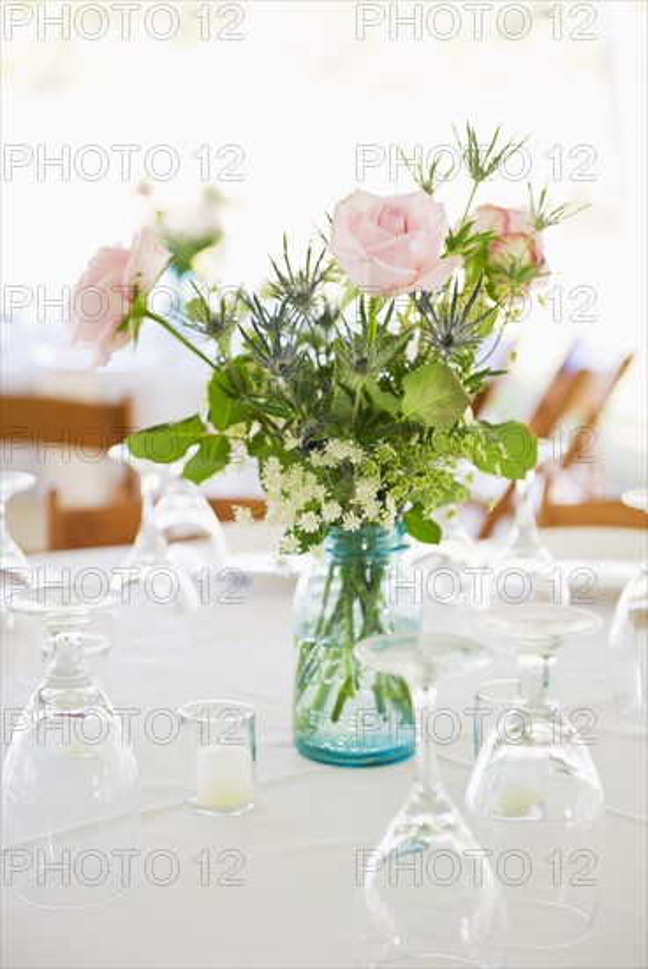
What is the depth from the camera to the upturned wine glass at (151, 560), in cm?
216.7
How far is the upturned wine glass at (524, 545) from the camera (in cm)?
213.9
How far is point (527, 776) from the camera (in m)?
1.469
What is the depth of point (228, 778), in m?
1.677
